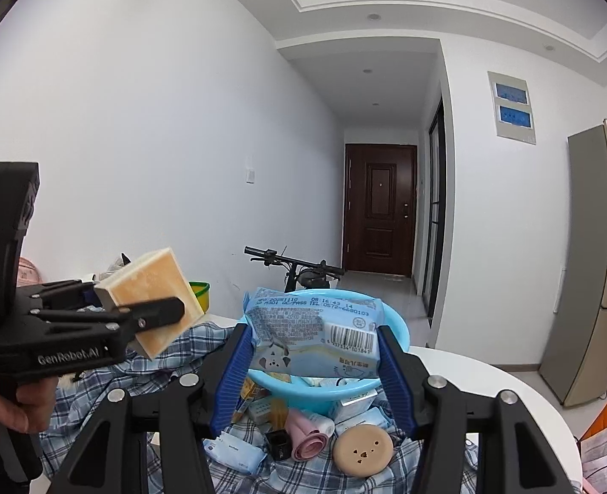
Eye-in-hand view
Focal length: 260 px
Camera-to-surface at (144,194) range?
approx. 857 millimeters
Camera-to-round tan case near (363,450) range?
approx. 262 millimeters
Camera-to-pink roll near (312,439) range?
approx. 273 millimeters
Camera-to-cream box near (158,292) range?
approx. 155 millimeters
